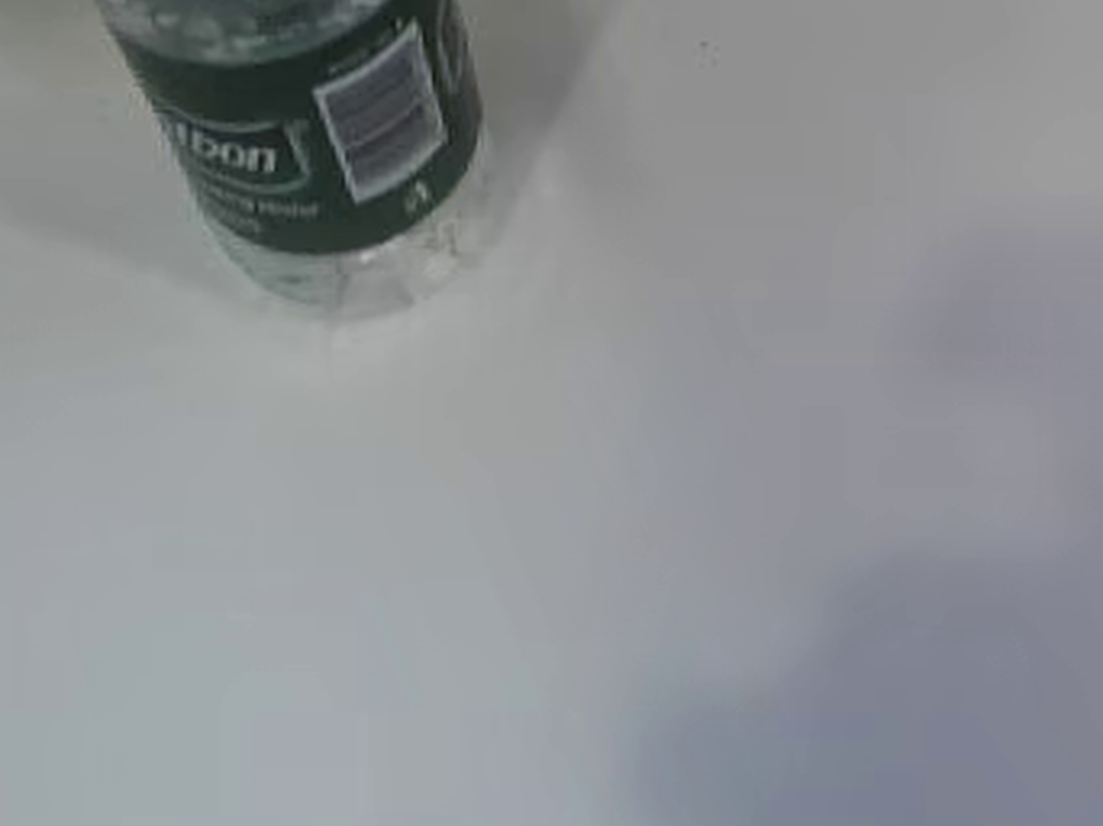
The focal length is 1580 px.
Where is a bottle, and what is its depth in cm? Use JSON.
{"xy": [288, 24], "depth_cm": 24.4}
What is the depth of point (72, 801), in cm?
29.5
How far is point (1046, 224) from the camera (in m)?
0.317
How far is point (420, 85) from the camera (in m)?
0.271
